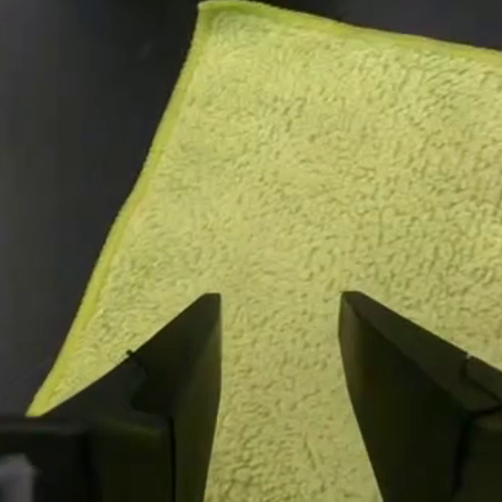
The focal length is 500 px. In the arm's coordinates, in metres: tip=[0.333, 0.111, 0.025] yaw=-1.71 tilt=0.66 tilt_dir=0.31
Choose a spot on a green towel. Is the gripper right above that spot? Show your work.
Green towel: pixel (473, 184)
Where the gripper would land: (305, 317)
Gap right in the image: about 0.046 m
Gap up in the image: about 0.034 m
Image right, in the arm's axes = (cos(yaw), sin(yaw)) = (cos(-1.71), sin(-1.71)) = (-0.139, -0.990)
Image up, in the arm's axes = (-sin(yaw), cos(yaw)) = (0.990, -0.139)
Move = gap right * image right + gap up * image up = 0.046 * (-0.139, -0.990) + 0.034 * (0.990, -0.139) = (0.027, -0.050) m
Goal = tip + move = (0.333, 0.111) + (0.027, -0.050) = (0.360, 0.061) m
Length of the move = sqrt(0.027^2 + (-0.050)^2) = 0.057 m
Lined up (within 0.02 m)? 0.057 >= 0.02, so no
